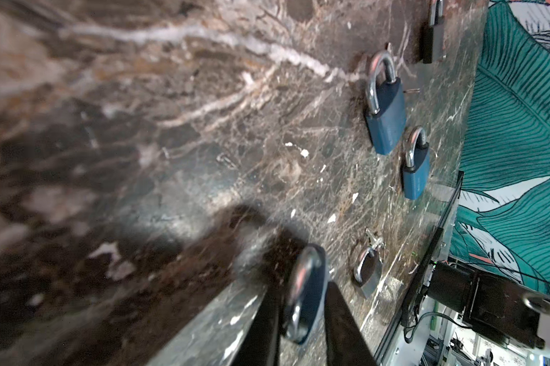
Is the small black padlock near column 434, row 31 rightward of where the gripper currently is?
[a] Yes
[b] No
[a] Yes
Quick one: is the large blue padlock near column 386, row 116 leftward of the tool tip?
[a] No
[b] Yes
[a] No
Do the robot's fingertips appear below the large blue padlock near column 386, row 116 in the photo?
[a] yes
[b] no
[a] yes
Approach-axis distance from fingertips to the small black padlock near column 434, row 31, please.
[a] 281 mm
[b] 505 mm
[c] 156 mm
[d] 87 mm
[c] 156 mm
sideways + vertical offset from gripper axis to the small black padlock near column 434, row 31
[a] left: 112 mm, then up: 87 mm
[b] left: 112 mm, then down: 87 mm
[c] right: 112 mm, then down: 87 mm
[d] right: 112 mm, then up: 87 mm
[d] right: 112 mm, then up: 87 mm
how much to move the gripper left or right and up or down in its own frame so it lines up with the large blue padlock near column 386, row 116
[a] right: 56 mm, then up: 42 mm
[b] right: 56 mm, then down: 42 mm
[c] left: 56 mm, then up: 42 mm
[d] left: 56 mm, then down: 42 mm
[a] right: 56 mm, then up: 42 mm
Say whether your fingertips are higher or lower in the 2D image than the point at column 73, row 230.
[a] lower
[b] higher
[a] lower
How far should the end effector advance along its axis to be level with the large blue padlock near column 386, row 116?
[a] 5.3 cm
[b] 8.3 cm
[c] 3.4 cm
[b] 8.3 cm
